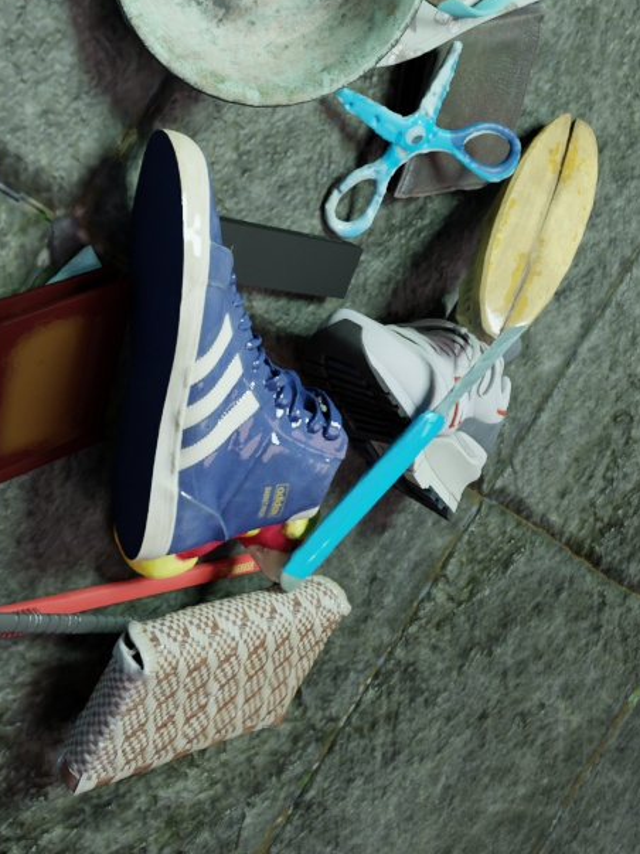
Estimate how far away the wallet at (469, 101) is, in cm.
79.9
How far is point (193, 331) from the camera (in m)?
0.640
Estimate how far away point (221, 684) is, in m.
0.787
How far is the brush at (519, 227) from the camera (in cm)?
83.4
